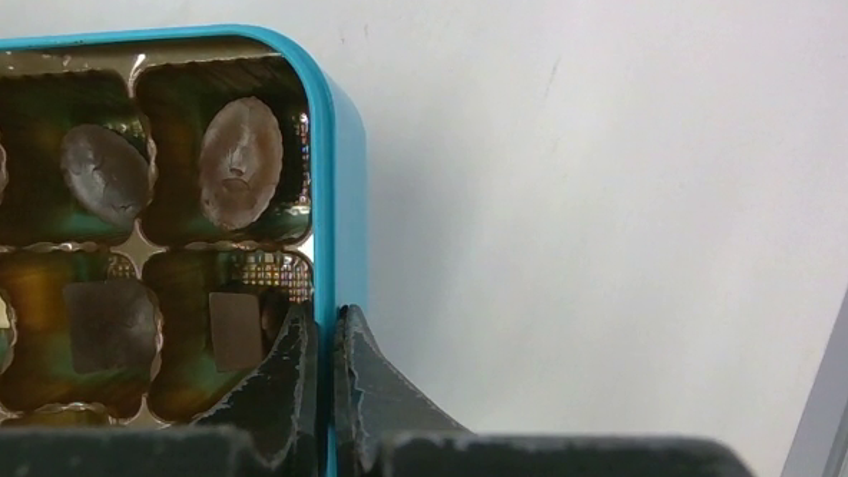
In the real world, how long is the chocolate at (242,138) (inches)? Tell me briefly. 1.3 in or so.
